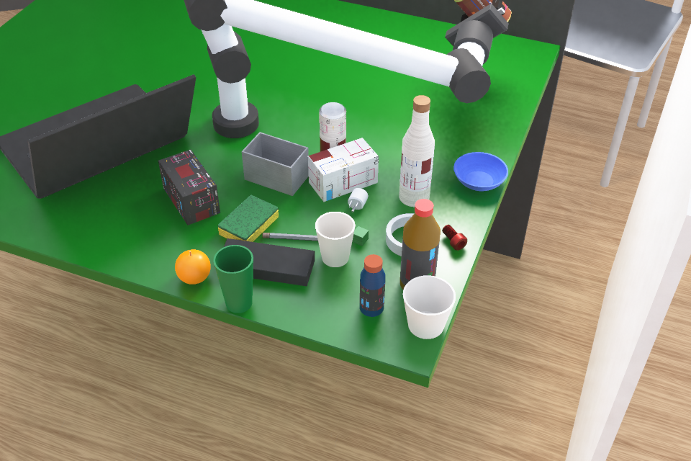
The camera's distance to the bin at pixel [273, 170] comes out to 1.65 m.
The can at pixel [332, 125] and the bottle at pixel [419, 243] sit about 0.37 m from each other.
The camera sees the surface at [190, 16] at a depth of 1.59 m.
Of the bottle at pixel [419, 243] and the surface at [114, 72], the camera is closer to the bottle at pixel [419, 243].
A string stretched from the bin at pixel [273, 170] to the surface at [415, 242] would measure 0.38 m.
